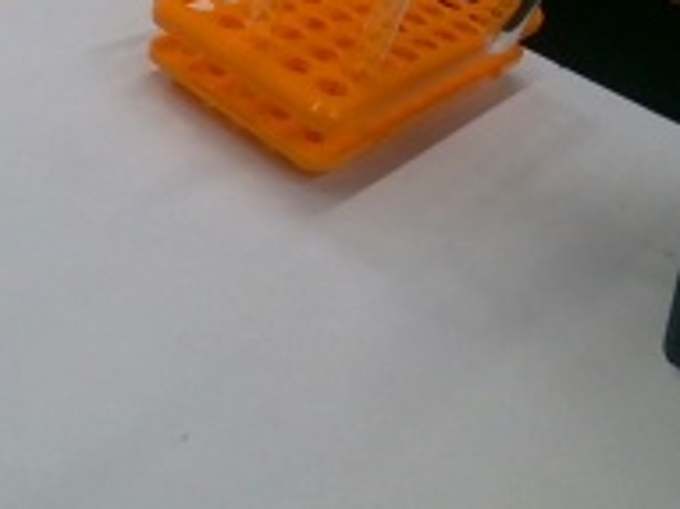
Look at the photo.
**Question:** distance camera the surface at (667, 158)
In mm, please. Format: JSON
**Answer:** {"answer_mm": 511}

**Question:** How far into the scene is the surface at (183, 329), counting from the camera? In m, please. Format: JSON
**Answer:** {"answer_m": 0.290}

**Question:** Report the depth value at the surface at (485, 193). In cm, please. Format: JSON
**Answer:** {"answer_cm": 42.2}

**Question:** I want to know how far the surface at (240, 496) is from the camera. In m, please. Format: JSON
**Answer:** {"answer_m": 0.248}

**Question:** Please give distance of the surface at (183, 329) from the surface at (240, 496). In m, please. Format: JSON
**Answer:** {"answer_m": 0.069}

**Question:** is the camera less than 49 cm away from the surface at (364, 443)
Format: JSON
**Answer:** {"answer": true}

